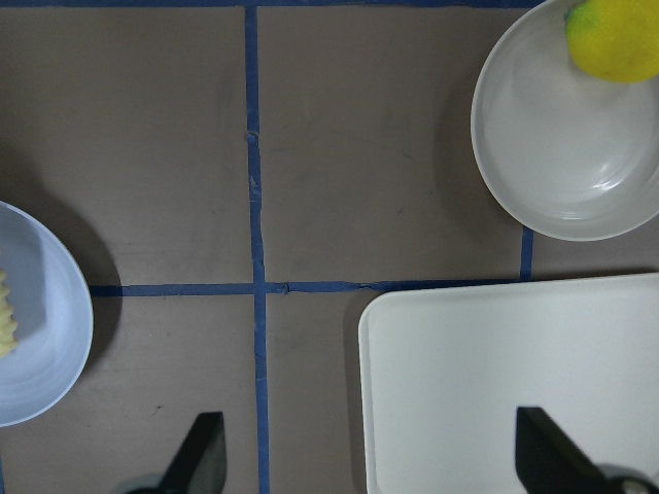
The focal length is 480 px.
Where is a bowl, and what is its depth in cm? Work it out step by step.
Pixel: (48, 297)
Endpoints: (46, 228), (46, 410)
Apparent span = 410 - 228 = 182 px
True span: about 15.6 cm
Distance from the camera = focal length * true span / apparent span = 480 * 15.6 / 182 = 41.1 cm
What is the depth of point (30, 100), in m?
0.39
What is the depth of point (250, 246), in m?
0.42
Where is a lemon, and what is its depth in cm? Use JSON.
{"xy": [612, 35], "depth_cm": 34.6}
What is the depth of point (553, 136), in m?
0.41
